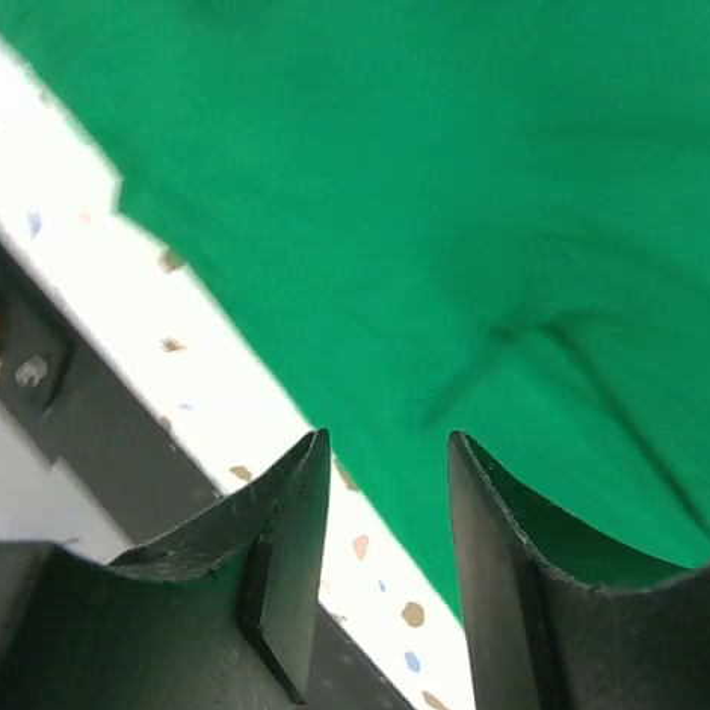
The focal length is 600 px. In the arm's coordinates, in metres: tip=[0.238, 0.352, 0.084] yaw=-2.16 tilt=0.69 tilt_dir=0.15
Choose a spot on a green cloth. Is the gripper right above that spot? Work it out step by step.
Green cloth: at (556, 230)
Spot straight below the gripper: (489, 355)
Error right in the picture ≈ 0.020 m
Error up in the picture ≈ 0.044 m
Picture right, in the arm's axes = (cos(yaw), sin(yaw)) = (cos(-2.16), sin(-2.16)) = (-0.556, -0.831)
Picture up, in the arm's axes = (-sin(yaw), cos(yaw)) = (0.831, -0.556)
Move = error right · picture right + error up · picture up = 0.020 · (-0.556, -0.831) + 0.044 · (0.831, -0.556) = (0.025, -0.041) m
New position = tip + move = (0.238, 0.352) + (0.025, -0.041) = (0.263, 0.311) m
Length of the move = √(0.025² + (-0.041)²) = 0.048 m
Lined up (within 0.02 m)? 0.048 ≥ 0.02, so no
